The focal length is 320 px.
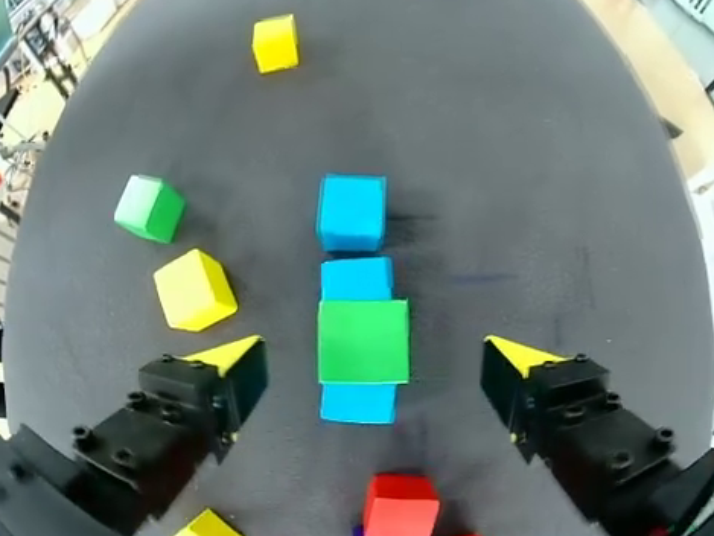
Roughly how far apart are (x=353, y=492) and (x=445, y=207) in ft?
0.570

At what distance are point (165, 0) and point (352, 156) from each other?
1.282 feet

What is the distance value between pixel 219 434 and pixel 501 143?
0.223 meters

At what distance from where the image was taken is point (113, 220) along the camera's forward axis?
18.5 centimetres

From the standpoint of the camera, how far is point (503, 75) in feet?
0.686

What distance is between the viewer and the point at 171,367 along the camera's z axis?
2.88 inches

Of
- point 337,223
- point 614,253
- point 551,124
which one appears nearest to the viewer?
point 337,223

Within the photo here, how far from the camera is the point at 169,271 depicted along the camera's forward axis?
0.475 ft

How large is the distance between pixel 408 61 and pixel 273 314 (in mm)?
208

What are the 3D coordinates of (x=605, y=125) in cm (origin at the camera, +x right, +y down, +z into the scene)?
(21.7, -11.9, 19.9)

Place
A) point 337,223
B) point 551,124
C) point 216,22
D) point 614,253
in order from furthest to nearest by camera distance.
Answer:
point 216,22
point 551,124
point 614,253
point 337,223

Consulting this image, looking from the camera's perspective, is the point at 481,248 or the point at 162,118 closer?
the point at 481,248

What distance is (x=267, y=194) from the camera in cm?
18.7

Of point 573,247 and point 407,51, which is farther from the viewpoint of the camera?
point 407,51

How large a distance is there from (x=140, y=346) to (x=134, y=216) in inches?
3.12

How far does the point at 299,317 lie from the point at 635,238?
0.244 meters

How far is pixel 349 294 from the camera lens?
0.142 metres

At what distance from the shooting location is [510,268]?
0.174 metres

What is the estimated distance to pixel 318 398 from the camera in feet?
0.524

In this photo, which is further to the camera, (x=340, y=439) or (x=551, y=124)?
(x=551, y=124)

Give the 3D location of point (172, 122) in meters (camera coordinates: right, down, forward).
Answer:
(-0.148, -0.107, 0.203)

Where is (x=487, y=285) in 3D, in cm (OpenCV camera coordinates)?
(7.4, 1.1, 17.2)

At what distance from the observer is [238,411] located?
0.087 metres
